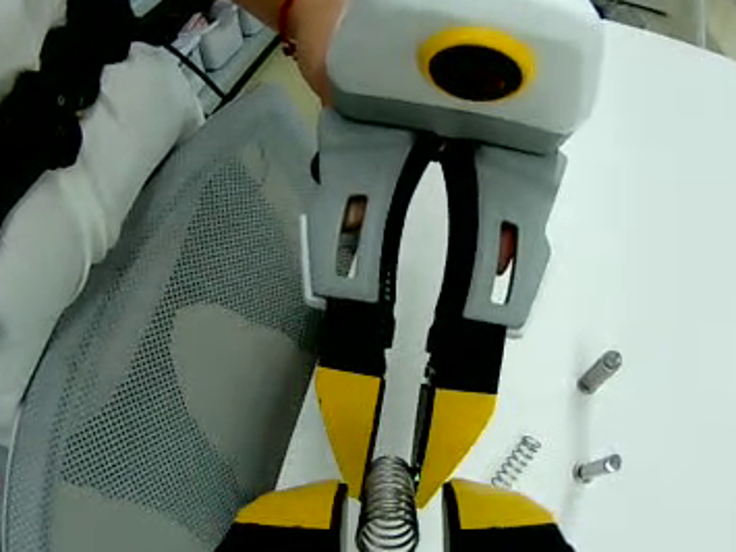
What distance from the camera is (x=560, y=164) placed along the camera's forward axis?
0.138 metres

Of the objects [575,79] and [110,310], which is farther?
[110,310]

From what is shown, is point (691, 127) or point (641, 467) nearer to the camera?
point (641, 467)

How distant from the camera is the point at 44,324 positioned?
19.9 centimetres

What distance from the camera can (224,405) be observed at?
0.318 metres

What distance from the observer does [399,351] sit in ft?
1.125

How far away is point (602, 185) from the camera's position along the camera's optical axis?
1.325 ft

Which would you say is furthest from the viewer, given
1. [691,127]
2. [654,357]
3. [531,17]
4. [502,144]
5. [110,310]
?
[691,127]

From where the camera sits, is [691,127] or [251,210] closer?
[251,210]

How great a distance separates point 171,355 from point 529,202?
0.262 m

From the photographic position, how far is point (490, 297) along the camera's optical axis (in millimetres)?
137

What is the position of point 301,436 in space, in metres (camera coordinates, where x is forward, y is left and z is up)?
(0.317, 0.052, -0.123)

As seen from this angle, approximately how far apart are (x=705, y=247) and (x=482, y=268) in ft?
1.226

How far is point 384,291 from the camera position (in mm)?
141

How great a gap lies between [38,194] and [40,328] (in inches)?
3.05

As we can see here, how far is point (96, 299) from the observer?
0.245 metres

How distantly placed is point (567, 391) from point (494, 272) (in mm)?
222

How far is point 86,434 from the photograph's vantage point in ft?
0.744

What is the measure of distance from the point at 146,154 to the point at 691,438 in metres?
0.451

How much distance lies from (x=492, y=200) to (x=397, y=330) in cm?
22.6

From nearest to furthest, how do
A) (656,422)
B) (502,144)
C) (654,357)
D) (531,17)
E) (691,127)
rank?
(531,17) < (502,144) < (656,422) < (654,357) < (691,127)

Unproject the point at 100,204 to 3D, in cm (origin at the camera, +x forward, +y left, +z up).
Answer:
(20.7, 14.8, 3.9)

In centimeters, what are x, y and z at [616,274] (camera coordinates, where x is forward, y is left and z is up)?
(35.0, -22.4, 0.1)
